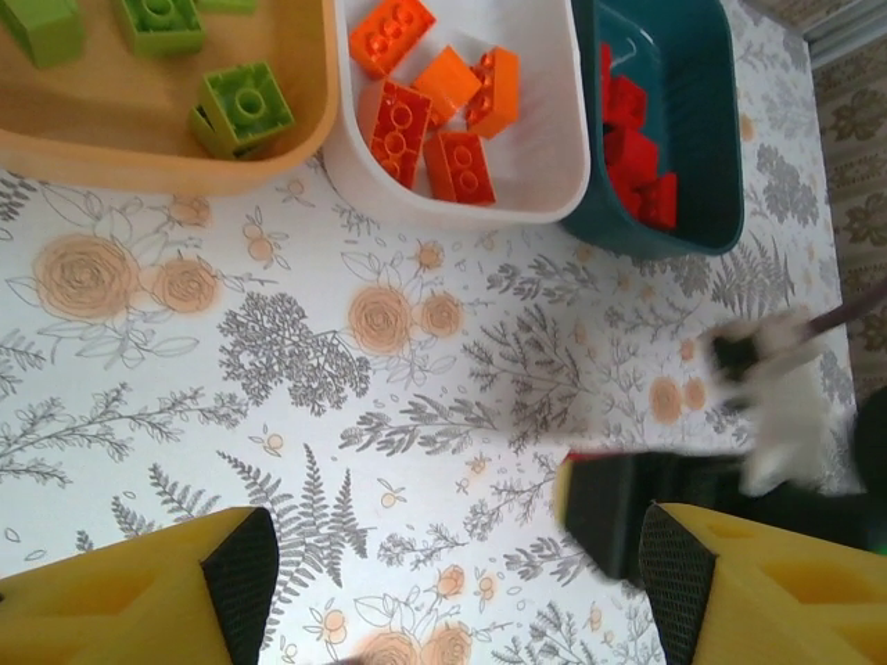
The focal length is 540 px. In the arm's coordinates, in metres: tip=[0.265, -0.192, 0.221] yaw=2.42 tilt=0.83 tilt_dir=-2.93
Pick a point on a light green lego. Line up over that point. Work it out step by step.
Light green lego: at (158, 28)
Where the gripper would land: (227, 471)
Error right in the picture ≈ -0.049 m
Error up in the picture ≈ 0.209 m
Picture right, in the arm's axes = (cos(yaw), sin(yaw)) = (cos(2.42), sin(2.42)) = (-0.751, 0.661)
Picture up, in the arm's axes = (-sin(yaw), cos(yaw)) = (-0.661, -0.751)
Move = error right × picture right + error up × picture up = -0.049 × (-0.751, 0.661) + 0.209 × (-0.661, -0.751) = (-0.101, -0.189) m
Target = tip + move = (0.265, -0.192) + (-0.101, -0.189) = (0.164, -0.381) m
Distance to move = √((-0.101)² + (-0.189)²) = 0.214 m
Lined up before the move (within 0.02 m)? 0.214 ≥ 0.02, so no
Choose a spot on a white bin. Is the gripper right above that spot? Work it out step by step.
White bin: at (541, 160)
Where the gripper would land: (227, 471)
Error right in the picture ≈ 0.179 m
Error up in the picture ≈ 0.198 m
Picture right, in the arm's axes = (cos(yaw), sin(yaw)) = (cos(2.42), sin(2.42)) = (-0.751, 0.661)
Picture up, in the arm's axes = (-sin(yaw), cos(yaw)) = (-0.661, -0.751)
Move = error right × picture right + error up × picture up = 0.179 × (-0.751, 0.661) + 0.198 × (-0.661, -0.751) = (-0.265, -0.030) m
Target = tip + move = (0.265, -0.192) + (-0.265, -0.030) = (0.000, -0.222) m
Distance to move = √((-0.265)² + (-0.030)²) = 0.267 m
Lined up (within 0.02 m)? 0.267 ≥ 0.02, so no
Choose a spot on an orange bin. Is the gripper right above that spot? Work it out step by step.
Orange bin: at (100, 121)
Where the gripper would land: (227, 471)
Error right in the picture ≈ -0.068 m
Error up in the picture ≈ 0.164 m
Picture right, in the arm's axes = (cos(yaw), sin(yaw)) = (cos(2.42), sin(2.42)) = (-0.751, 0.661)
Picture up, in the arm's axes = (-sin(yaw), cos(yaw)) = (-0.661, -0.751)
Move = error right × picture right + error up × picture up = -0.068 × (-0.751, 0.661) + 0.164 × (-0.661, -0.751) = (-0.057, -0.168) m
Target = tip + move = (0.265, -0.192) + (-0.057, -0.168) = (0.208, -0.360) m
Distance to move = √((-0.057)² + (-0.168)²) = 0.177 m
Lined up (within 0.02 m)? 0.177 ≥ 0.02, so no
